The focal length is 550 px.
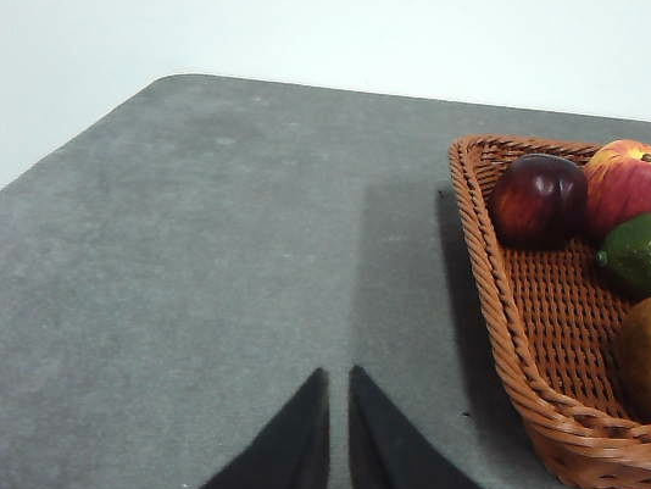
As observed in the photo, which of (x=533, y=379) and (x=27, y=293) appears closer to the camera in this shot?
(x=533, y=379)

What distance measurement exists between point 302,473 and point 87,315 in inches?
10.28

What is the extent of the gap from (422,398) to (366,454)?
0.621ft

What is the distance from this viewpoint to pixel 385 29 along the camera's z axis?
26.70 inches

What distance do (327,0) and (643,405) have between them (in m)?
0.571

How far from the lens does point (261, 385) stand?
27.6 centimetres

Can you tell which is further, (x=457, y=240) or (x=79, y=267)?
(x=457, y=240)

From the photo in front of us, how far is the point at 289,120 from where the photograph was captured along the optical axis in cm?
61.4

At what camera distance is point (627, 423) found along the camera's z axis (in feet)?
0.624

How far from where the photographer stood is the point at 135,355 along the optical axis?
289 millimetres

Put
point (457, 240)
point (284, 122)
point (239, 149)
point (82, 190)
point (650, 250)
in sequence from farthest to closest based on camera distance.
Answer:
point (284, 122)
point (239, 149)
point (82, 190)
point (457, 240)
point (650, 250)

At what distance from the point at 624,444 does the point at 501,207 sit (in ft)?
0.692

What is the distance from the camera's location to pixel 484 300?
0.254 m

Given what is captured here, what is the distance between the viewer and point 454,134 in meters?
0.605

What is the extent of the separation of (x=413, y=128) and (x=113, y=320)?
412 mm

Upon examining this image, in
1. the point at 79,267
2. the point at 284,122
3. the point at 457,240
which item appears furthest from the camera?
the point at 284,122

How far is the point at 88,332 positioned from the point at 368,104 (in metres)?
0.474

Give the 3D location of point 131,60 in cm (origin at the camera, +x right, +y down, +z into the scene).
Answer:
(-24.6, -23.4, 71.5)

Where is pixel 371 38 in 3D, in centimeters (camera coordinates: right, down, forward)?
(5.6, -25.4, 68.5)

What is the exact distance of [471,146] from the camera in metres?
0.419

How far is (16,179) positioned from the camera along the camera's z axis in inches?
17.50

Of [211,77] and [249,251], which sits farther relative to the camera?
[211,77]

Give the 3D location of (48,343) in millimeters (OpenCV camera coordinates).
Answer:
(-144, 51, 292)
